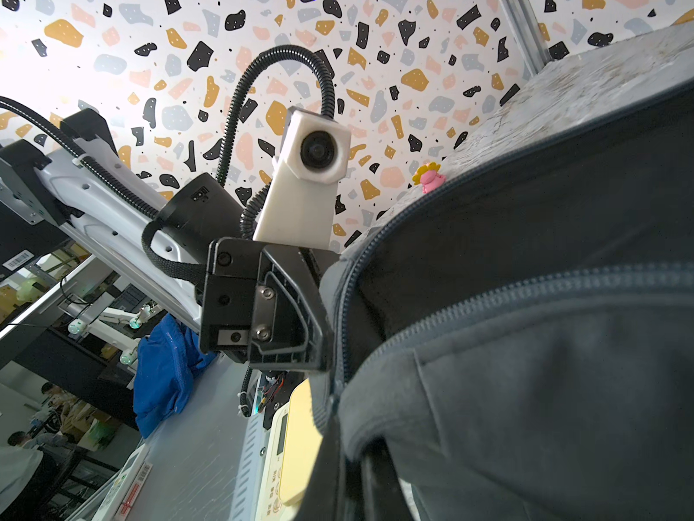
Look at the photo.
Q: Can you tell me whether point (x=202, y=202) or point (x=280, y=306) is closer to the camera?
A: point (x=280, y=306)
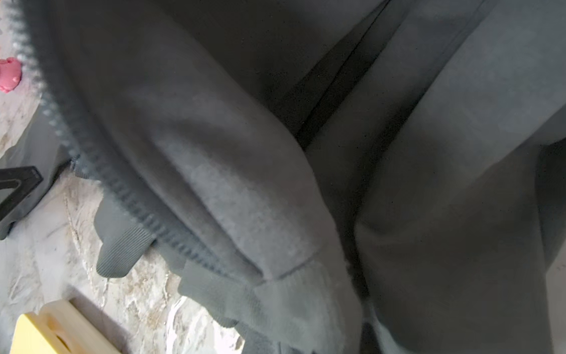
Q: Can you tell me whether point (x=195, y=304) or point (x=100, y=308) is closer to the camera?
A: point (x=195, y=304)
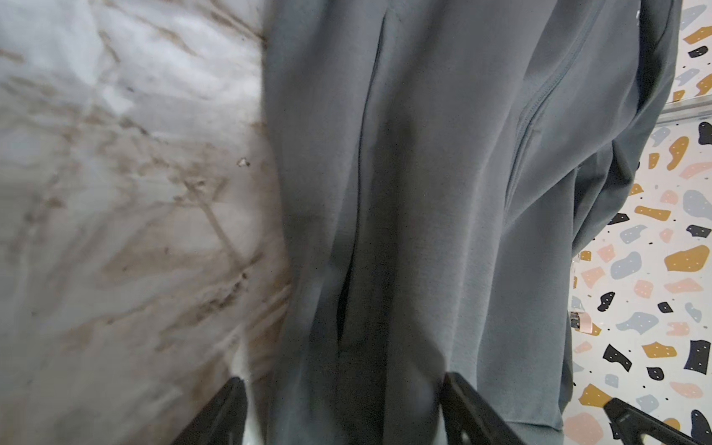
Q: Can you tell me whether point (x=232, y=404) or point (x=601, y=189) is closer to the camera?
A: point (x=232, y=404)
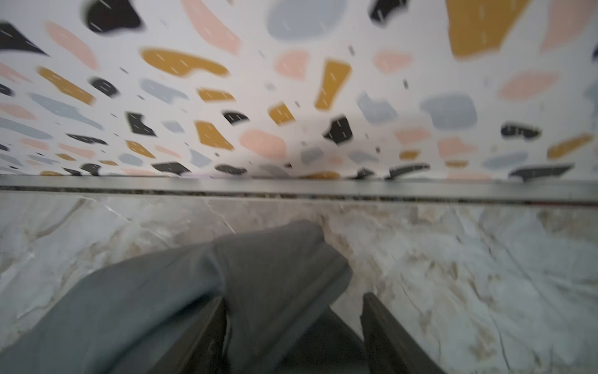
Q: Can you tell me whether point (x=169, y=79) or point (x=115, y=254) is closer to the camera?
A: point (x=169, y=79)
